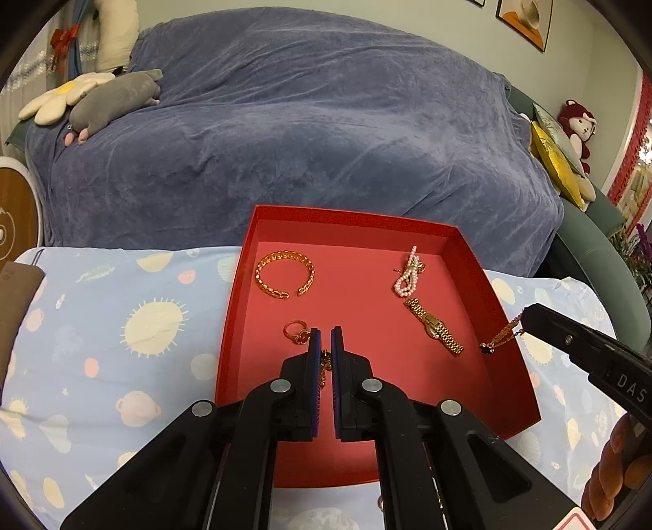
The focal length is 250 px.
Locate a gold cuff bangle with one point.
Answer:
(285, 274)

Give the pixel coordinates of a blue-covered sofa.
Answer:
[306,122]

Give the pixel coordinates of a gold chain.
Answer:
(324, 367)

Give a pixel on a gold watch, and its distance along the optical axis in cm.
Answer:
(434, 325), 22.7 cm

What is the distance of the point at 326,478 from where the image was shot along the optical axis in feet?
0.425

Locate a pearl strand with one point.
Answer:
(408, 277)

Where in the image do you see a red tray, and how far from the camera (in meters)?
[483, 310], 0.225 meters

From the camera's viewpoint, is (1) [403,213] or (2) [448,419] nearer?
(2) [448,419]

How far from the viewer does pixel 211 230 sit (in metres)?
0.665

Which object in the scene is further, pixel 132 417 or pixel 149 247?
pixel 149 247

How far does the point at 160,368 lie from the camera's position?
0.163 m

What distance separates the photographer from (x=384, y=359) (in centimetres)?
20.7

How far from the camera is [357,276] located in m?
0.266

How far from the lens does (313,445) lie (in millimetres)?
151

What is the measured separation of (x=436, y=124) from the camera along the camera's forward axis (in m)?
0.803

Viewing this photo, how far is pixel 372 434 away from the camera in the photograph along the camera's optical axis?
6.5 cm

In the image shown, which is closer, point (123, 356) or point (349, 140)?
point (123, 356)

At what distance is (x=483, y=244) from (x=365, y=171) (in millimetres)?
493

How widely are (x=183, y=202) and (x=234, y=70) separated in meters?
0.602

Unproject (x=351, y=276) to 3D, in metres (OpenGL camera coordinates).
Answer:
(0.026, -0.002, -0.264)

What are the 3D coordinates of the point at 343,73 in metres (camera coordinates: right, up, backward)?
(0.061, 0.771, -0.747)

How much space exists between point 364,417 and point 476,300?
0.744 feet

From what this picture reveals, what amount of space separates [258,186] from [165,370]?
21.24 inches
